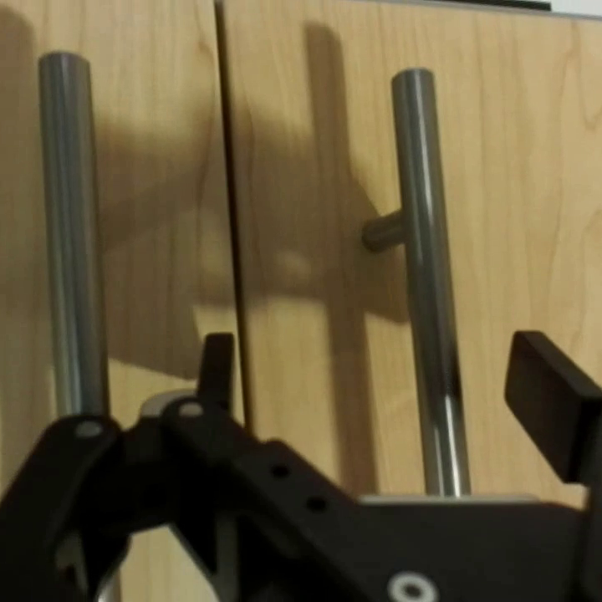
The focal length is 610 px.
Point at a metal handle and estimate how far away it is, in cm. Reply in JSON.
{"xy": [79, 348], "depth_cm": 13.7}
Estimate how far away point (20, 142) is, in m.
0.165
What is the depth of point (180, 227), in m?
0.177
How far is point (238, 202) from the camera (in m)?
0.184
